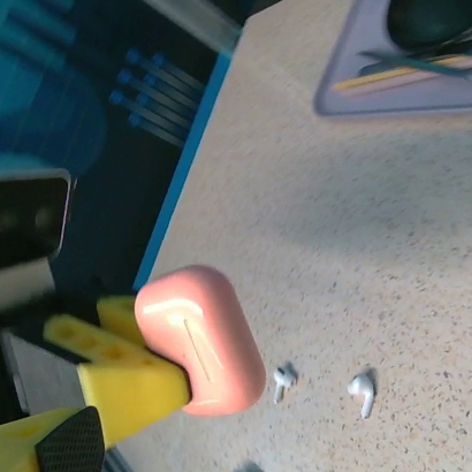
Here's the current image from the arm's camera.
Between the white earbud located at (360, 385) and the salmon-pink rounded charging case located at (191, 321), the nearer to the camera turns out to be the salmon-pink rounded charging case.
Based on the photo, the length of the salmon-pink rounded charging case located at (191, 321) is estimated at 57 millimeters.
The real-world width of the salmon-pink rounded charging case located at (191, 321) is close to 34 millimeters.
